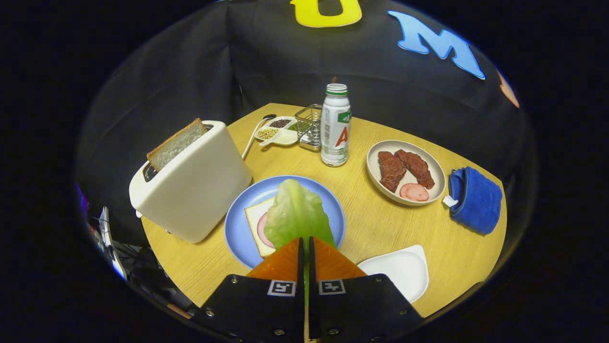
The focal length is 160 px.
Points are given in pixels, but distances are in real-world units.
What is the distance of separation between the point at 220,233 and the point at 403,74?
70.9 centimetres

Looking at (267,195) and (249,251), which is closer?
(249,251)

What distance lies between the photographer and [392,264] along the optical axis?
0.18 metres

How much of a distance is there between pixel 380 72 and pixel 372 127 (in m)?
0.23

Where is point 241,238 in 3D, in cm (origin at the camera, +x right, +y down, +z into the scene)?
(-10.9, 13.0, 22.9)

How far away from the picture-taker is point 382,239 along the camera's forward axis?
22.3cm

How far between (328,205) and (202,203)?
0.712 ft

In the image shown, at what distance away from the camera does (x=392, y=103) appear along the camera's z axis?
0.44 metres

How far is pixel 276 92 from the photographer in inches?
25.55

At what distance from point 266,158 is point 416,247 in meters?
0.41

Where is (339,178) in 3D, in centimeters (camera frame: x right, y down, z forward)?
(7.5, 1.7, 33.1)

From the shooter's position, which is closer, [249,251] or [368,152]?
[249,251]

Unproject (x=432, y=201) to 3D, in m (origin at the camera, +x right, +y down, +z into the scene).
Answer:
(0.249, 0.063, 0.226)

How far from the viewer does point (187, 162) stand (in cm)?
17.4

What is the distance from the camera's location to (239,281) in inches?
2.29

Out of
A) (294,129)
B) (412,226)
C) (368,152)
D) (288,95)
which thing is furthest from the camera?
(288,95)

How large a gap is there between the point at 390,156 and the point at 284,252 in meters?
0.34

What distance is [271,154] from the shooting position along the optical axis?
407mm

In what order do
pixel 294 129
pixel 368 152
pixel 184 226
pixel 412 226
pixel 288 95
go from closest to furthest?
pixel 184 226 < pixel 412 226 < pixel 368 152 < pixel 294 129 < pixel 288 95

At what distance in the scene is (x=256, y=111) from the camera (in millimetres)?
642

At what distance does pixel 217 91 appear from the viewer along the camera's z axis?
0.65 m

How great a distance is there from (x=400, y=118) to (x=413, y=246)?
487mm
